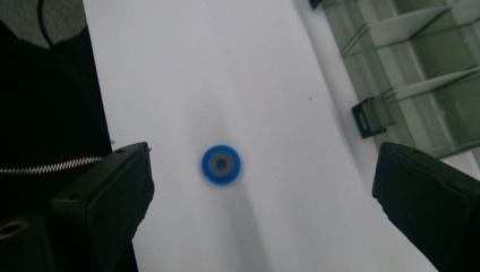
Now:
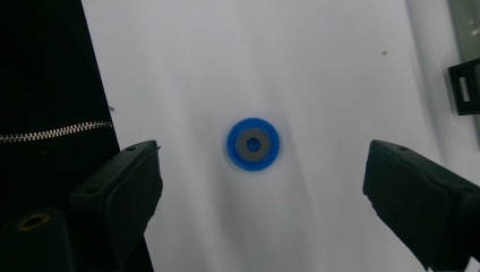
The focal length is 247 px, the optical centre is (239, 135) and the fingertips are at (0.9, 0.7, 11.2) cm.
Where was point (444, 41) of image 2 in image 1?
[347, 91]
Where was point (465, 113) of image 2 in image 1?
[366, 137]
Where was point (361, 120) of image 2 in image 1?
[299, 146]
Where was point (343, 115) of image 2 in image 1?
[286, 142]
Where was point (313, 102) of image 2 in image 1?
[263, 133]
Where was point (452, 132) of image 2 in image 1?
[362, 151]
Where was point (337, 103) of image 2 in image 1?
[281, 134]
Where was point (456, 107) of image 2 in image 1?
[361, 133]
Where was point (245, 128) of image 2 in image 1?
[215, 152]
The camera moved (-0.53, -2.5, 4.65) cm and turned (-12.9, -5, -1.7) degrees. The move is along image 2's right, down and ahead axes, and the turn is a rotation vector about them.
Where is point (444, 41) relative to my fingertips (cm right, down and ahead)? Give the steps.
In image 1: (347, 91)
Lens distortion: small
Corrected for the turn = (347, 91) rotated by (12.9, 5, 1.7) degrees = (385, 31)
Disparity in x = 385 - 444 = -59 px
Pixels from centre = 385 - 239 = 146 px
Depth = (focal length * move right - pixels from centre * move ahead) / disparity = (247 * (-0.53) - 146 * 4.65) / (-59) = (-130.91 - 678.9) / (-59) = -809.81 / (-59) = 13.7 cm
Right of the camera ~ 11.5 cm
Down from the camera ~ -5.3 cm
From the fingertips = (right, down, depth) - fingertips = (11.5, -5.3, 13.7) - (0.9, 0.7, 11.2) = (10.6, -6.0, 2.5) cm
Between the fingers? no
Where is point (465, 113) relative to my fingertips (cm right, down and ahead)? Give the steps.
In image 1: (366, 137)
Lens distortion: small
Corrected for the turn = (366, 137) rotated by (12.9, 5, 1.7) degrees = (399, 84)
Disparity in x = 399 - 465 = -66 px
Pixels from centre = 399 - 239 = 160 px
Depth = (focal length * move right - pixels from centre * move ahead) / disparity = (247 * (-0.53) - 160 * 4.65) / (-66) = (-130.91 - 744) / (-66) = -874.91 / (-66) = 13.3 cm
Right of the camera = (x - centre x) * depth / focal length = (465 - 239) * 13.3 / 247 = 12.2 cm
Down from the camera = (y - centre y) * depth / focal length = (113 - 135) * 13.3 / 247 = -1.2 cm
From the fingertips = (right, down, depth) - fingertips = (12.2, -1.2, 13.3) - (0.9, 0.7, 11.2) = (11.3, -1.9, 2.1) cm
Between the fingers? no
